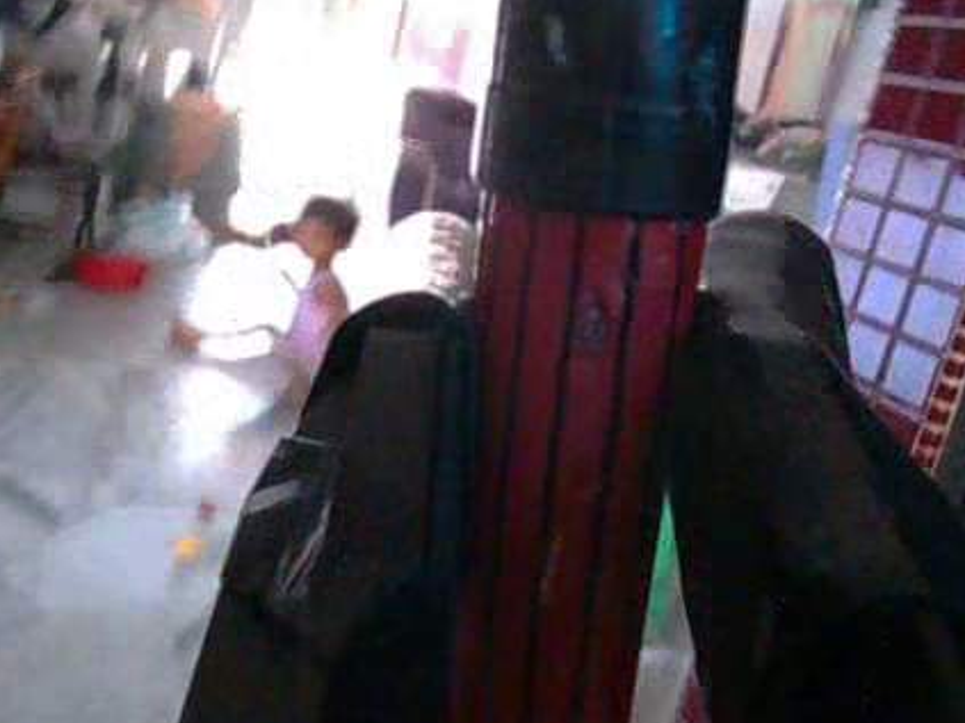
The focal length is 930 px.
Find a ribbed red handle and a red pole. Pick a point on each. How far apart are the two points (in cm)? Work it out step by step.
Ribbed red handle: pixel (587, 299), depth ~ 8.0 cm
Red pole: pixel (607, 135), depth ~ 7.7 cm
Offset in the image plane ~ 1.4 cm
Depth offset = 8.0 - 7.7 = 0.3 cm
Distance = sqrt(offset in the image plane**2 + depth offset**2) = sqrt(1.4**2 + 0.3**2) = 1.4 cm
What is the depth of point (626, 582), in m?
0.088
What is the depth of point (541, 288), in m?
0.080
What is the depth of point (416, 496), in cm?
6.8
